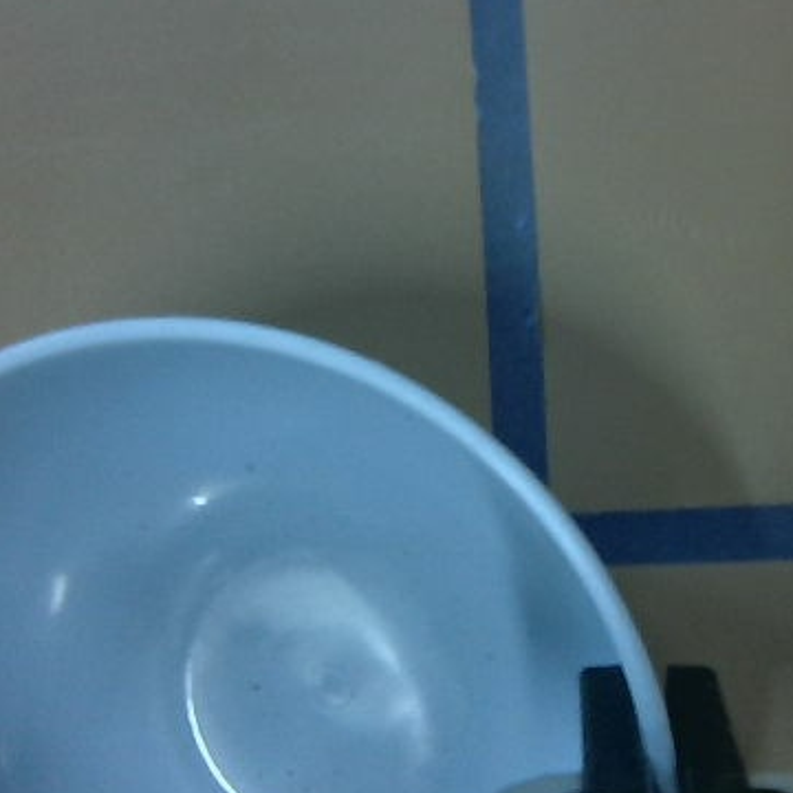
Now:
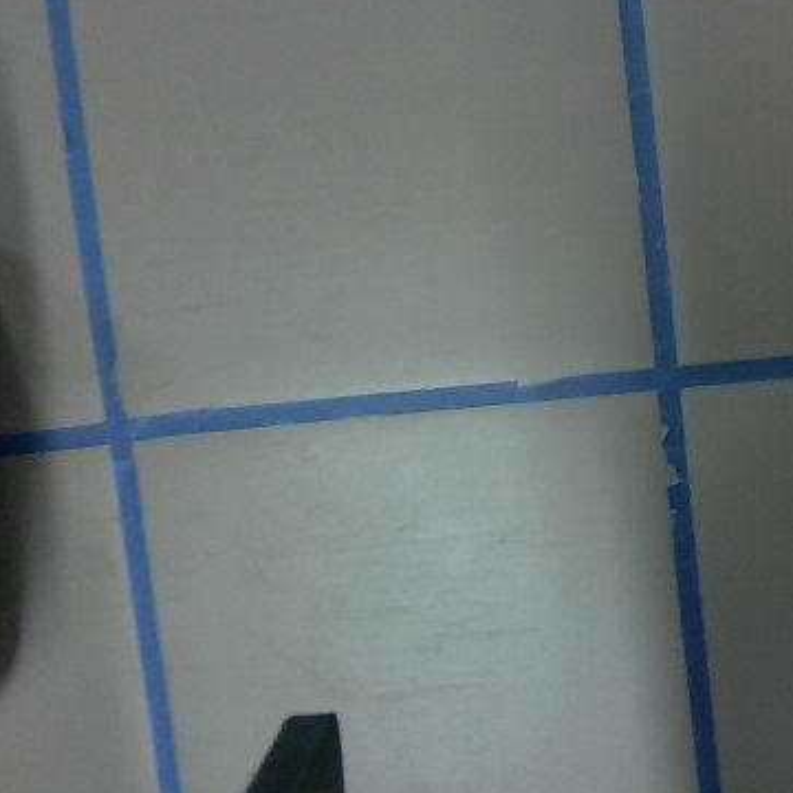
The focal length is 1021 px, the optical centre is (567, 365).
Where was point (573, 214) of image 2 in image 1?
[322, 153]
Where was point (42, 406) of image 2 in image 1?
out of view
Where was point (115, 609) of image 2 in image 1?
out of view
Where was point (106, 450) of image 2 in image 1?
out of view
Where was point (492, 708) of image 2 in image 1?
out of view
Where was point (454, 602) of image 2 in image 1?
out of view
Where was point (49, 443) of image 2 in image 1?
out of view
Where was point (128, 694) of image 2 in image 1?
out of view
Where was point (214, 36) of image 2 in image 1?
out of view
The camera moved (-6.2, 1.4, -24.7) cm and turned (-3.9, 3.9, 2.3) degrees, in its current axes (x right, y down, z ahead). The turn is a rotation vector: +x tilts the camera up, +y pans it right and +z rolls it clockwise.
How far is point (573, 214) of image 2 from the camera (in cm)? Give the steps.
In image 1: (322, 153)
Lens distortion: small
Without the rotation = (322, 153) rotated by (3.9, -3.9, -2.3) degrees = (232, 86)
Parallax in x = 232 - 573 = -341 px
Pixels from centre = 232 - 567 = -335 px
Depth = (focal length × move right - pixels from centre × move ahead) / parallax = (1021 × (-6.2) - (-335) × (-24.7)) / (-341) = (-6330.2 - 8274.5) / (-341) = -14604.7 / (-341) = 42.8 cm
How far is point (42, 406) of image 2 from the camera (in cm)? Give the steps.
In image 1: out of view, so can't triangulate
Estimated depth ≈ 44.3 cm
